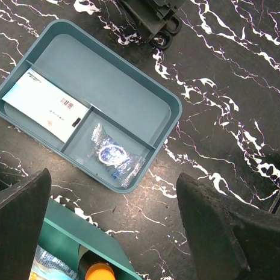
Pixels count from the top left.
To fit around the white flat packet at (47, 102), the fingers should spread 5.6 centimetres.
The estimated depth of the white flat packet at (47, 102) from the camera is 31.9 centimetres.
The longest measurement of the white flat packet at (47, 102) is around 9.8 centimetres.
